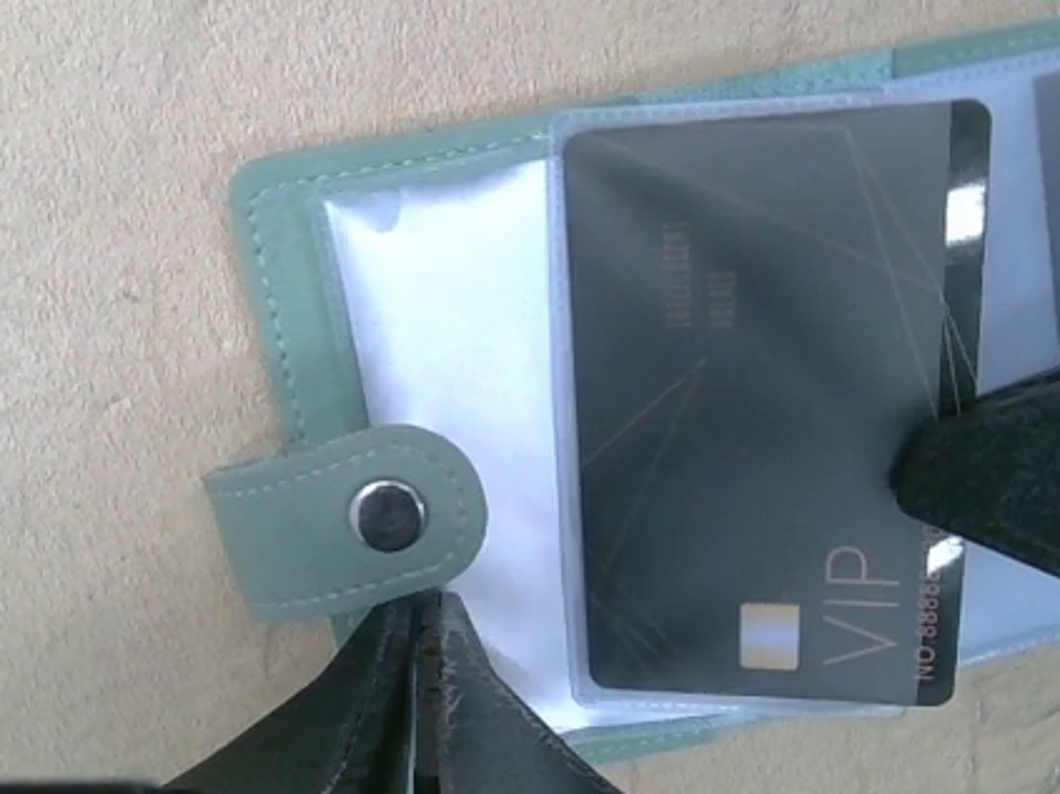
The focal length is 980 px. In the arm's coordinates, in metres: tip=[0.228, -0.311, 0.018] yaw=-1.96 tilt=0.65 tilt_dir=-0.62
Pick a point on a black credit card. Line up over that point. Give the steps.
Black credit card: at (773, 271)
Spot straight below the gripper: (411, 604)
Offset right in the image: about 0.047 m
Offset up in the image: about 0.052 m
Image right, in the arm's axes = (cos(yaw), sin(yaw)) = (cos(-1.96), sin(-1.96)) = (-0.379, -0.925)
Image up, in the arm's axes = (-sin(yaw), cos(yaw)) = (0.925, -0.379)
Move = offset right * image right + offset up * image up = 0.047 * (-0.379, -0.925) + 0.052 * (0.925, -0.379) = (0.030, -0.063) m
New position = tip + move = (0.228, -0.311) + (0.030, -0.063) = (0.258, -0.374) m
Length of the move = sqrt(0.030^2 + (-0.063)^2) = 0.070 m
Lined up before the move (within 0.02 m)? 0.070 >= 0.02, so no
